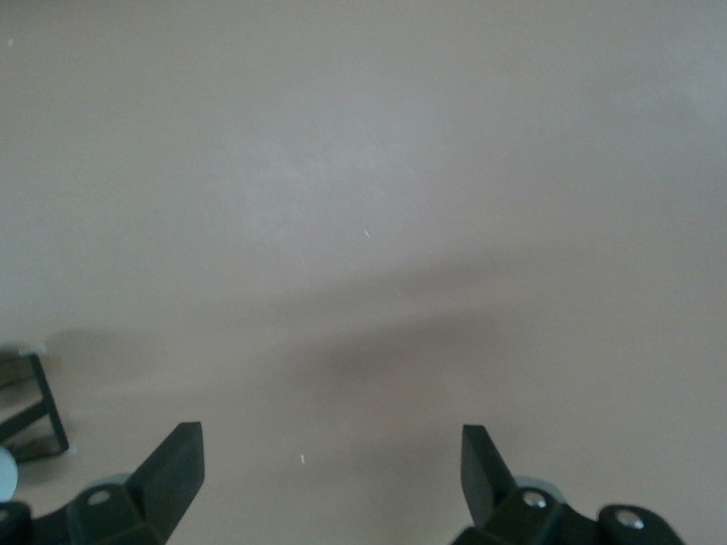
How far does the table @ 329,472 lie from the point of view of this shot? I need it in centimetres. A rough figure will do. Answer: 56 centimetres
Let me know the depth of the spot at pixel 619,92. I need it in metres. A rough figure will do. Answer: 0.51 metres
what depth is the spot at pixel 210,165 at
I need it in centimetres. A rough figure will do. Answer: 51 centimetres
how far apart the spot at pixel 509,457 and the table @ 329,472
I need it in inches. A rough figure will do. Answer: 9 inches
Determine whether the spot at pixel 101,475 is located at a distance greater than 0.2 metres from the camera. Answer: yes
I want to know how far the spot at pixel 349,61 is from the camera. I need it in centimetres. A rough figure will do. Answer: 50 centimetres
